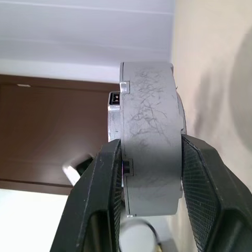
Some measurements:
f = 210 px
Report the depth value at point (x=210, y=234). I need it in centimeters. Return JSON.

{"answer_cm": 6.2}

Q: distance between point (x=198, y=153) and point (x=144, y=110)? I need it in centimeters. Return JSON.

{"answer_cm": 3.2}

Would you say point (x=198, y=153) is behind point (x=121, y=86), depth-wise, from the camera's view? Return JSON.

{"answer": false}

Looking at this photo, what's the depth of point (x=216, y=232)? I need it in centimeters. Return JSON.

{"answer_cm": 6.0}

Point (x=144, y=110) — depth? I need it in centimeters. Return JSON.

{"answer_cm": 9.6}

